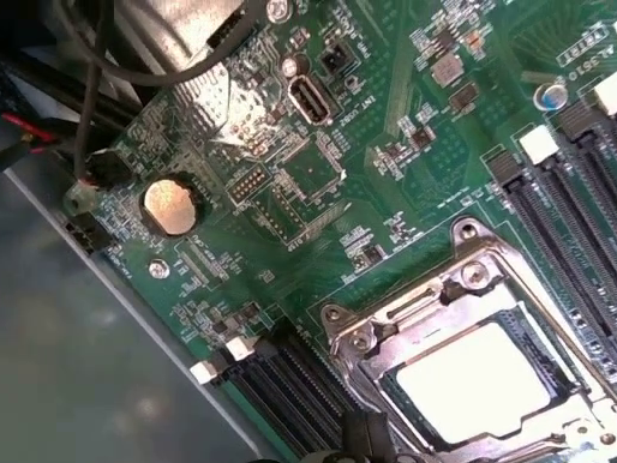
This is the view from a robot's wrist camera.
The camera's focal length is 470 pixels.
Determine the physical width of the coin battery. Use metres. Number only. 0.021
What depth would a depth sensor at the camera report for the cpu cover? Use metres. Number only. 0.161
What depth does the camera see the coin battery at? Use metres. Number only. 0.165
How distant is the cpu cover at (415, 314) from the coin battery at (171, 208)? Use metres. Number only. 0.093
